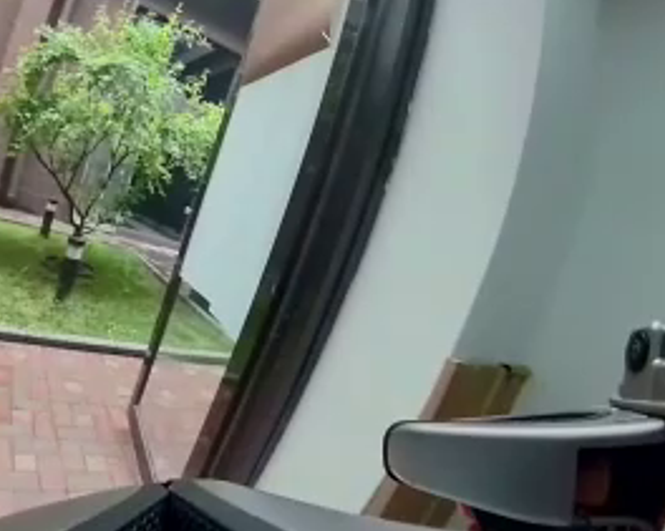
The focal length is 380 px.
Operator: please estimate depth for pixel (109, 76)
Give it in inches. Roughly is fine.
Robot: 102 in
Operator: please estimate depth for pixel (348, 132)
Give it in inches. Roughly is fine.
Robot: 35 in
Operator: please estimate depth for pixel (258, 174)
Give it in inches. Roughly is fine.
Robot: 44 in
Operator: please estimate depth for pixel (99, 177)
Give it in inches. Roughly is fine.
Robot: 126 in
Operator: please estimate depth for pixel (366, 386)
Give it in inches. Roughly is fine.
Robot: 33 in
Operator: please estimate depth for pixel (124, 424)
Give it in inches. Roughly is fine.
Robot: 59 in
